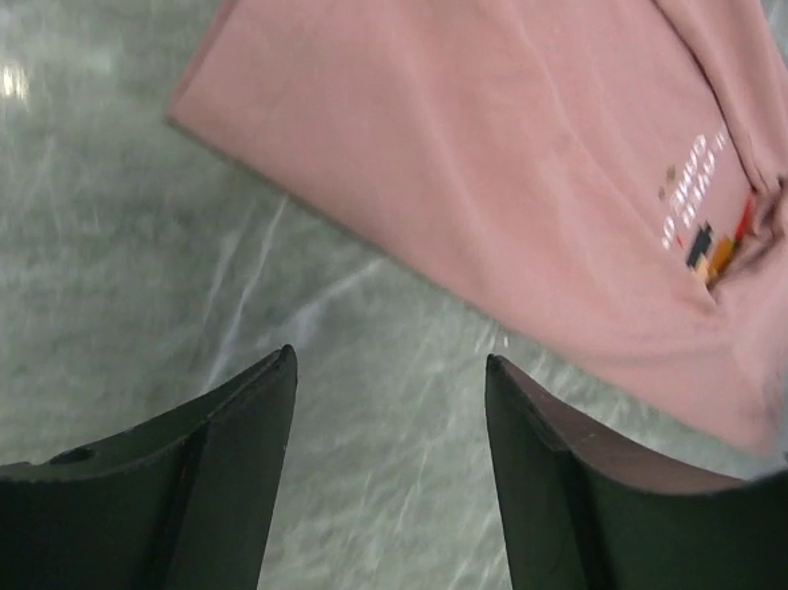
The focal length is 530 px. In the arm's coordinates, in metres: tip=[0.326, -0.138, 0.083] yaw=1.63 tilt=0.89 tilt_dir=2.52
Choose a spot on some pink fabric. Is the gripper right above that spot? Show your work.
Pink fabric: at (538, 138)
Where the gripper would land: (283, 312)
Gap right in the picture ≈ 0.131 m
Gap up in the picture ≈ 0.071 m
Picture right, in the arm's axes = (cos(yaw), sin(yaw)) = (cos(1.63), sin(1.63)) = (-0.059, 0.998)
Picture up, in the arm's axes = (-sin(yaw), cos(yaw)) = (-0.998, -0.059)
Move = gap right × picture right + gap up × picture up = 0.131 × (-0.059, 0.998) + 0.071 × (-0.998, -0.059) = (-0.079, 0.127) m
Target = tip + move = (0.326, -0.138) + (-0.079, 0.127) = (0.247, -0.011) m
Distance to move = √((-0.079)² + 0.127²) = 0.150 m
Lined up (within 0.02 m)? 0.150 ≥ 0.02, so no
